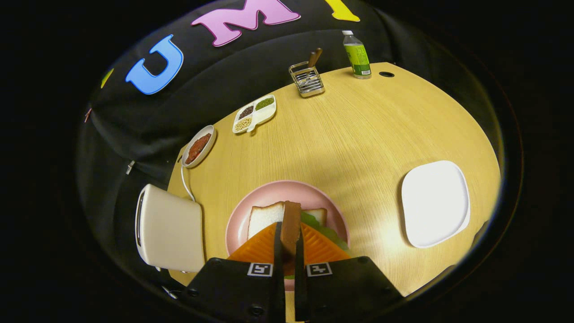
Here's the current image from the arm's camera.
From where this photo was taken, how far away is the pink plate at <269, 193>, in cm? Close to 24.0 centimetres.
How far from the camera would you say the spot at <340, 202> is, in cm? It's 20.9 centimetres away.
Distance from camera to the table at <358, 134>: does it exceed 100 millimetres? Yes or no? Yes
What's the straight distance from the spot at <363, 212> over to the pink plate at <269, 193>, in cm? About 15.3 centimetres.
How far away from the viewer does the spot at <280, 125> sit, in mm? Looks like 361 millimetres.
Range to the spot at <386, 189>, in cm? Approximately 18.5 centimetres.
